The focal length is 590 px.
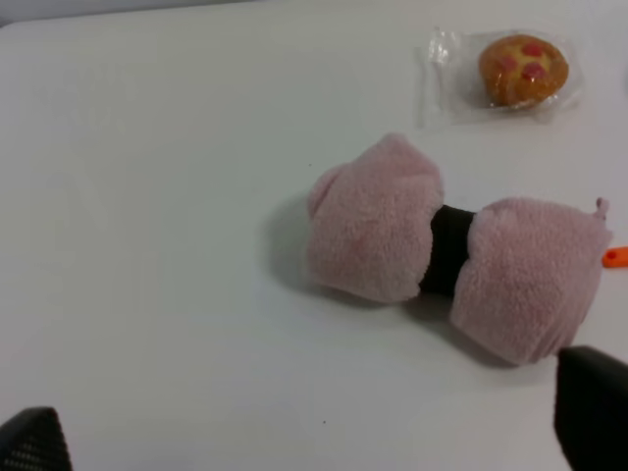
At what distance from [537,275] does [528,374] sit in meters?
0.090

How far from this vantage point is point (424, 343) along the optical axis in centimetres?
39.0

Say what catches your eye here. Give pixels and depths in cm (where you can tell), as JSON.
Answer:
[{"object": "spatula", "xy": [615, 257]}, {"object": "cookie", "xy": [522, 69], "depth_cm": 48.5}, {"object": "towel", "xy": [456, 250], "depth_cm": 34.8}]

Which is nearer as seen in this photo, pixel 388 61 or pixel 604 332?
pixel 604 332

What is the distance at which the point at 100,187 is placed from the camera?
497 millimetres

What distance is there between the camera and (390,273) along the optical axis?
0.355 meters

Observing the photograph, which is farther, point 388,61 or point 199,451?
point 388,61

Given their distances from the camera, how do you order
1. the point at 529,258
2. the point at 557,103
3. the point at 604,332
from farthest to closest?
the point at 557,103 → the point at 604,332 → the point at 529,258

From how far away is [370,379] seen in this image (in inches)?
14.84

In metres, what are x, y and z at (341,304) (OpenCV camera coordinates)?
(0.016, 0.046, 0.413)

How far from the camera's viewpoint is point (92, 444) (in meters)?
0.361

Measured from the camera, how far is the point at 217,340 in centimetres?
40.2

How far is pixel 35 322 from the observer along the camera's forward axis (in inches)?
16.45

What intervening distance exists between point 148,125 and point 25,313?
0.205 m

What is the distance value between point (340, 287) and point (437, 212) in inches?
3.04

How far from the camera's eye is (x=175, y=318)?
1.358 ft

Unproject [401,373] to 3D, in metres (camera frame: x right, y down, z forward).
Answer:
(0.052, 0.085, 0.378)

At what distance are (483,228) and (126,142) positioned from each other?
33.9 centimetres
